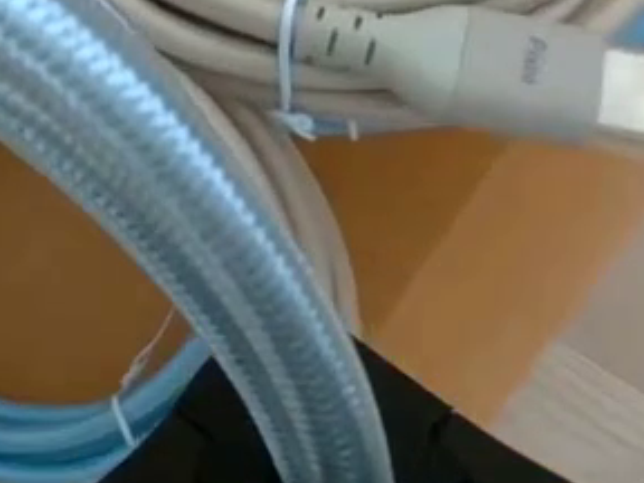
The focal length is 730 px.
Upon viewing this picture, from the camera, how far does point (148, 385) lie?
16.1 centimetres

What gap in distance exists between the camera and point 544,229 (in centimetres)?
19.2

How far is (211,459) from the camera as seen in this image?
0.064 meters

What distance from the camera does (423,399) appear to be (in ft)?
0.263

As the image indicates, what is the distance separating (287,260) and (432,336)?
0.136 metres

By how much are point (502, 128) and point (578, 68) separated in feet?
0.043

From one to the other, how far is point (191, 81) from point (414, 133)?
79 millimetres

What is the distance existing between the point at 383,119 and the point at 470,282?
7.9cm

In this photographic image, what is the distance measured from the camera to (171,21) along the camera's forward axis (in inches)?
4.61

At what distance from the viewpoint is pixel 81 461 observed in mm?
162

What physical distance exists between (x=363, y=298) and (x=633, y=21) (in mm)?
91

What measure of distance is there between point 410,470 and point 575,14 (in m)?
0.085

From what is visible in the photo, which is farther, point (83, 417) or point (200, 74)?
point (83, 417)

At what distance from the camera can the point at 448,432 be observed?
7.3cm

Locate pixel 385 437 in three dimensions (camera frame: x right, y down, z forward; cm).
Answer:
(0.6, 1.8, 7.0)

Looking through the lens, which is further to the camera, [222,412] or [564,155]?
[564,155]

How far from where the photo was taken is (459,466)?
0.217ft

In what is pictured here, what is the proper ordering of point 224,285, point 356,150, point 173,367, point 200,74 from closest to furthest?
point 224,285 < point 200,74 < point 173,367 < point 356,150

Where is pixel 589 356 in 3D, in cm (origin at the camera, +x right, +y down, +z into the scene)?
(6.6, 2.9, 19.5)

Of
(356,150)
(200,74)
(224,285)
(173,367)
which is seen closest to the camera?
(224,285)

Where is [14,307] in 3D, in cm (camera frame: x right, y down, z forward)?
(-7.9, 1.7, 17.7)

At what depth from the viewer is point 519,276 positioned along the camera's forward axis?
192 millimetres

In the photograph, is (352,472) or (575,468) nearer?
(352,472)
